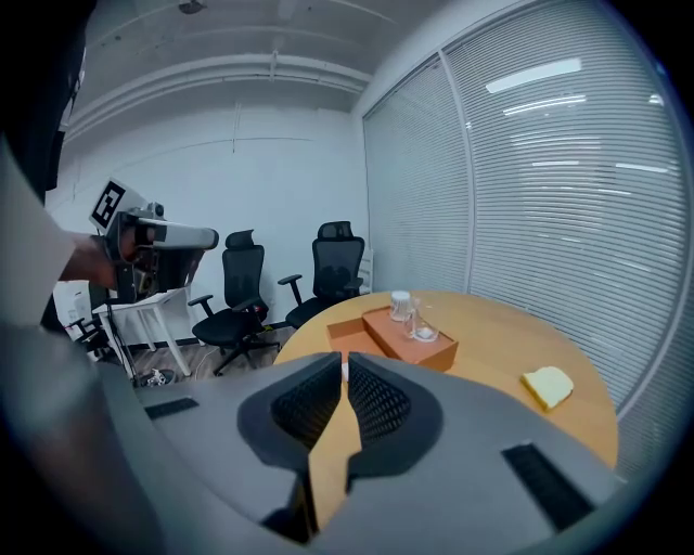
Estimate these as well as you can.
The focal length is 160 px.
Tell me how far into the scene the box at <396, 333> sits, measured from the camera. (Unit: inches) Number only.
15.3
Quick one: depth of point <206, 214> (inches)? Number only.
49.6
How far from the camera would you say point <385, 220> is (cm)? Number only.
145.4
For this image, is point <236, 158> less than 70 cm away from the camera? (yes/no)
no
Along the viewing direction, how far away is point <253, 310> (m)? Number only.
1.080
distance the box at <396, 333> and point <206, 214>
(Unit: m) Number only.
1.894
